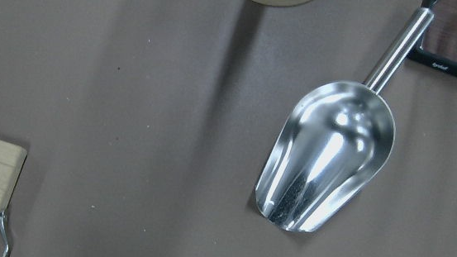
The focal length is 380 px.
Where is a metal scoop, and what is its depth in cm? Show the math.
Position in the image: (326, 168)
Edge pixels: (325, 84), (391, 150)
Size in pixels = √((391 - 325)² + (150 - 84)²) = 93 px
Actual size ≈ 8.6 cm
Depth = focal length · actual size / size in pixels = 380 · 8.6 / 93 = 35.1 cm
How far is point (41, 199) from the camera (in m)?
0.37
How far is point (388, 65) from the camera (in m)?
0.36
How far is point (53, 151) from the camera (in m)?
0.38
